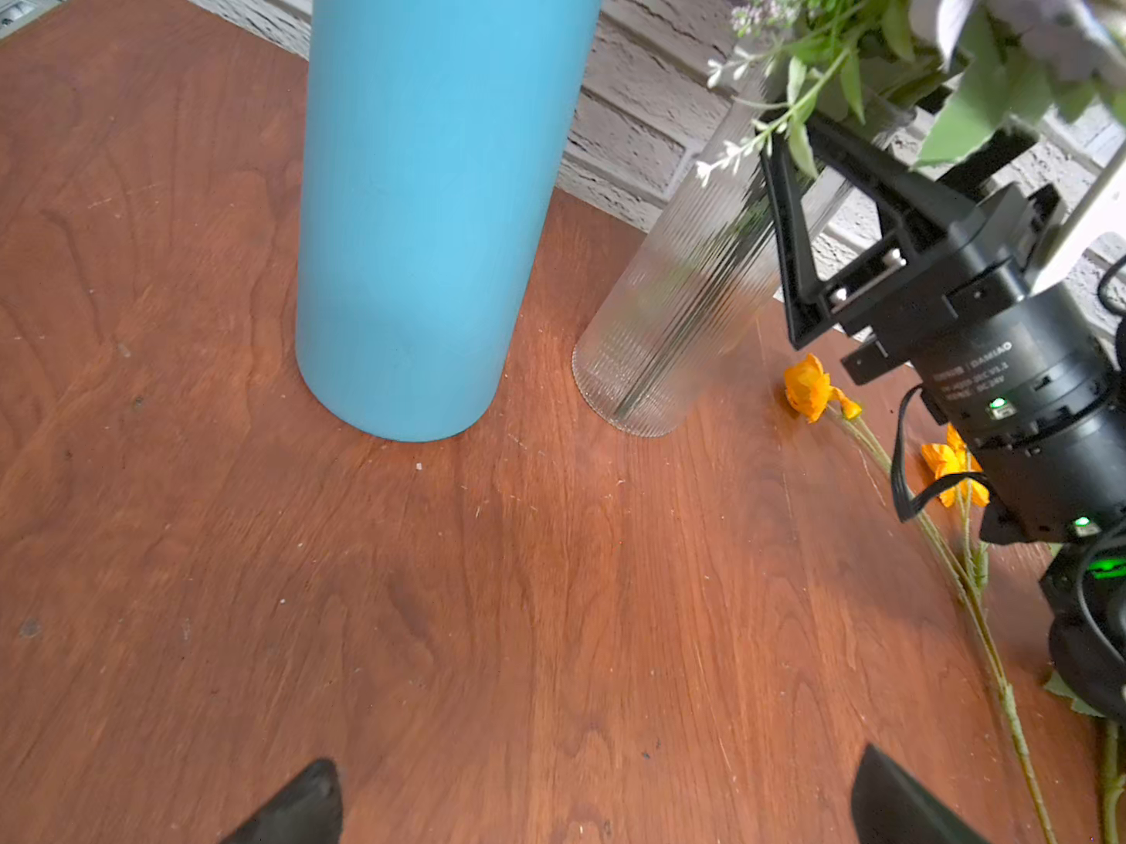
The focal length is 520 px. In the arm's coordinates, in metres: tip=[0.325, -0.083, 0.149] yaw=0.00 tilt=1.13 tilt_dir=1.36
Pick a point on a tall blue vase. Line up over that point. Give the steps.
Tall blue vase: at (425, 215)
Where the gripper would land: (450, 825)
Gap right in the image ≈ -0.059 m
Gap up in the image ≈ 0.159 m
Image right, in the arm's axes = (cos(yaw), sin(yaw)) = (cos(0.00), sin(0.00)) = (1.000, 0.000)
Image up, in the arm's axes = (-sin(yaw), cos(yaw)) = (0.000, 1.000)
Move = gap right * image right + gap up * image up = -0.059 * (1.000, 0.000) + 0.159 * (0.000, 1.000) = (-0.059, 0.159) m
New position = tip + move = (0.325, -0.083) + (-0.059, 0.159) = (0.266, 0.076) m
Length of the move = sqrt((-0.059)^2 + 0.159^2) = 0.170 m
Lined up to begin with (within 0.02 m)? 0.170 >= 0.02, so no
